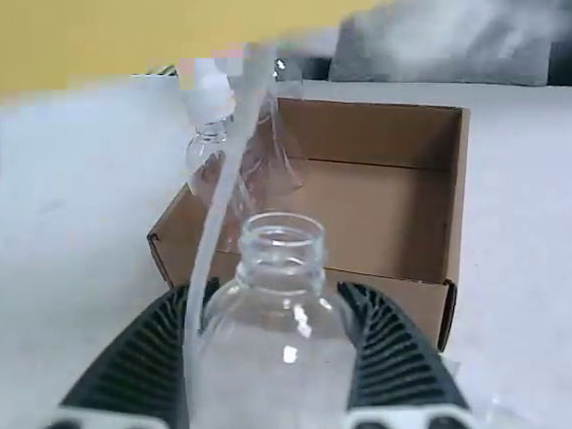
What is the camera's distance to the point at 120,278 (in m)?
0.28

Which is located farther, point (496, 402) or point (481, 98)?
point (481, 98)

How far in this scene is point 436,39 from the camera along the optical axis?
0.40 meters

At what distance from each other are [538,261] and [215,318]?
0.22 meters

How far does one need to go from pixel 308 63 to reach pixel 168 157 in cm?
19.2

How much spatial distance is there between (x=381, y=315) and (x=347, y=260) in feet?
0.55

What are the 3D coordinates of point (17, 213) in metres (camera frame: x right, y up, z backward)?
(-0.208, 0.001, -0.349)

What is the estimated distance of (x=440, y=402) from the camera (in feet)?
0.27

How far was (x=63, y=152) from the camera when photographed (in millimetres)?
411

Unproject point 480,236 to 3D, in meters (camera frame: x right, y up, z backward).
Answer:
(0.121, -0.014, -0.281)

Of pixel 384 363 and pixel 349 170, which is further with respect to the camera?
pixel 349 170

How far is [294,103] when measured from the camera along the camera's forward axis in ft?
1.09

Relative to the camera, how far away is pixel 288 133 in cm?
35.0

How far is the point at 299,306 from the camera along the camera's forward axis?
11.9cm

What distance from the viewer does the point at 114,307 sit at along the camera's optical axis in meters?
0.27

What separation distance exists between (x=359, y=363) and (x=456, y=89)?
1.252 feet

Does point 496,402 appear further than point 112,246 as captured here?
No
